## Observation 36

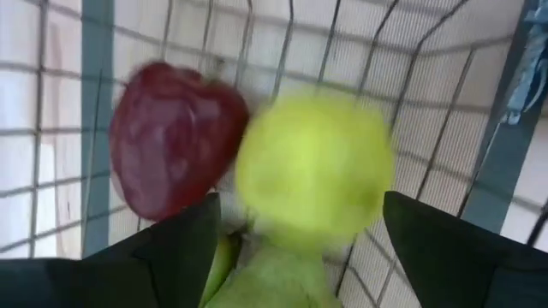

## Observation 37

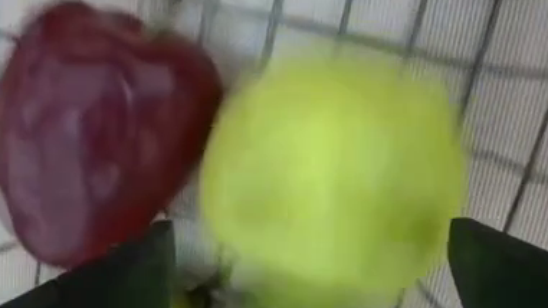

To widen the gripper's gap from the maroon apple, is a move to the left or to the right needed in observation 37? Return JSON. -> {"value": "right"}
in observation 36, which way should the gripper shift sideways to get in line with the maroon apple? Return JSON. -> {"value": "left"}
